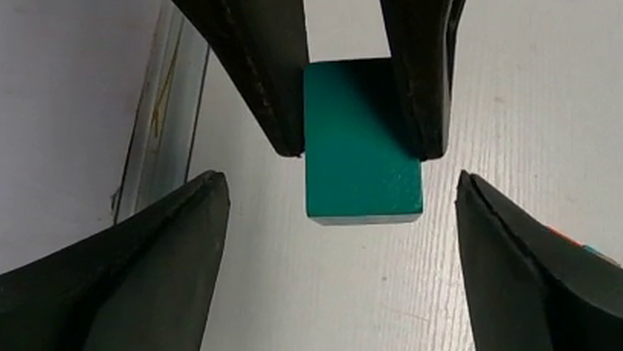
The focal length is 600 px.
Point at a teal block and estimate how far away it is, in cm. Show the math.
Position in the image: (361, 165)
Endpoints: (357, 59), (365, 221)
Apparent span = √((365 - 357)² + (221 - 59)²) = 162 px
True span ≈ 3.7 cm
Depth = focal length × true span / apparent span = 600 × 3.7 / 162 = 13.7 cm
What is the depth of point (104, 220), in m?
0.38
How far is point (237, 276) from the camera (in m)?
0.38
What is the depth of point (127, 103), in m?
0.40
